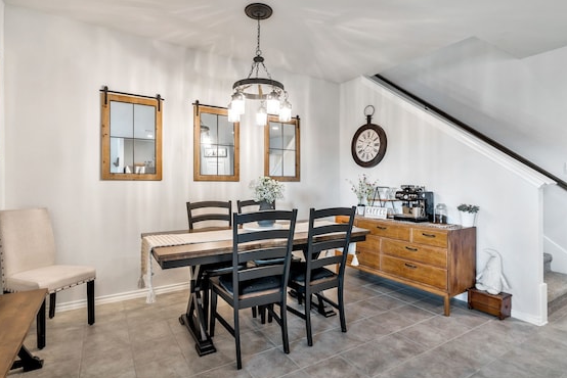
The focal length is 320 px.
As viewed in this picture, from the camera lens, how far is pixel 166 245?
7.21 ft

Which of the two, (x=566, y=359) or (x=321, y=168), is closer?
(x=566, y=359)

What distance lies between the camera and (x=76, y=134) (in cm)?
308

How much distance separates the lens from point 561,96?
3425 mm

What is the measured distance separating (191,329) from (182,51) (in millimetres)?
2944

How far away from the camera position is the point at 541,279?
112 inches

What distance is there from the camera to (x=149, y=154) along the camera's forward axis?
11.3ft

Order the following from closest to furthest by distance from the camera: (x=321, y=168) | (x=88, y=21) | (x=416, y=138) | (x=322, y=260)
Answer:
(x=322, y=260) < (x=88, y=21) < (x=416, y=138) < (x=321, y=168)

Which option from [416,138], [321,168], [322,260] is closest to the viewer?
[322,260]

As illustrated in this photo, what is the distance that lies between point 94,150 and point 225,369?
2412 mm

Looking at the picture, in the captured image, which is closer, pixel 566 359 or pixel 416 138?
pixel 566 359

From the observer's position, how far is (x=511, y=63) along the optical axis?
12.3 ft

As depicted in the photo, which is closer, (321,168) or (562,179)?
(562,179)

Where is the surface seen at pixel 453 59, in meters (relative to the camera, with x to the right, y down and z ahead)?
(2.26, -1.72, 4.19)

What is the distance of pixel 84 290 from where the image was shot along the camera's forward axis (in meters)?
3.12

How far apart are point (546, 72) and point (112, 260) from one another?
5098 millimetres

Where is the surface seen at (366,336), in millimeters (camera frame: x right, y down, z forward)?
(661, 1171, 2541)

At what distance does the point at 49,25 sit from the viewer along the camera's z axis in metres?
2.94

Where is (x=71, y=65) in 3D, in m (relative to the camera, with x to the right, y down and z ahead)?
(-2.04, -1.19, 3.05)

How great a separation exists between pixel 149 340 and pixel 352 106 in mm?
3924

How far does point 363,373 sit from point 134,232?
2575 millimetres

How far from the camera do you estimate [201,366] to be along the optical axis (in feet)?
7.00

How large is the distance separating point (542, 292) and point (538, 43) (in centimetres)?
251
